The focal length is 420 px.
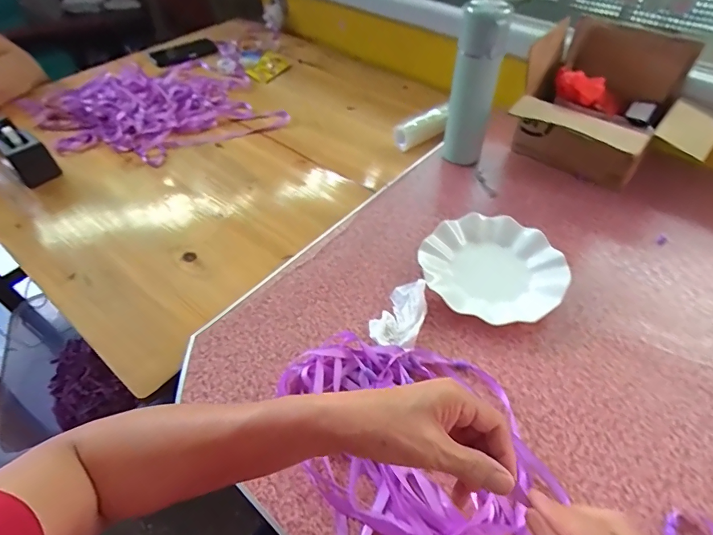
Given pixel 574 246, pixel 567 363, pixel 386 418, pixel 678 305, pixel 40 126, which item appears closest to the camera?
pixel 386 418

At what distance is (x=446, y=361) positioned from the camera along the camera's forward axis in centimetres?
48.3

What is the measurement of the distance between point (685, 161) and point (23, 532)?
96.2 centimetres

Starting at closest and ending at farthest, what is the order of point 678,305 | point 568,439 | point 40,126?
1. point 568,439
2. point 678,305
3. point 40,126

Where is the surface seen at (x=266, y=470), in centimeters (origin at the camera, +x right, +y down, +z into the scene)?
(-7.1, 16.1, 33.4)

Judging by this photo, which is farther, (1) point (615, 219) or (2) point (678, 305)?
(1) point (615, 219)

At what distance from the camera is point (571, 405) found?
448 mm

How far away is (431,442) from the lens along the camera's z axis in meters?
0.28

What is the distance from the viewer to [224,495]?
1047mm

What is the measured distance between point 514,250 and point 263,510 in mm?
441

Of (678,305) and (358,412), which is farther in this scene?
(678,305)

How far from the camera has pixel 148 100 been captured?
0.89 m

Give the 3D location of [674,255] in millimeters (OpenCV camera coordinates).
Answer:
(450, -17, 586)

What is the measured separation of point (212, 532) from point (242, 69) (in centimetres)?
111.0

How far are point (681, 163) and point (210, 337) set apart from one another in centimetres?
81.1

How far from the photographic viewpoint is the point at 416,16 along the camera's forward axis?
1.34 m

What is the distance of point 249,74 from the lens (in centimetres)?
97.8

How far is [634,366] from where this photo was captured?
0.47 m

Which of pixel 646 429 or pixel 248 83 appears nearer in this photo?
pixel 646 429

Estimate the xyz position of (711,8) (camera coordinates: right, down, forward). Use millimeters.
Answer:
(1343, -977, 1564)

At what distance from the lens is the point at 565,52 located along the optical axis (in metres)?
0.72

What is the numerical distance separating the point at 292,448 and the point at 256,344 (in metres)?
0.21

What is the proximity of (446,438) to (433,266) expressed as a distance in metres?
0.30
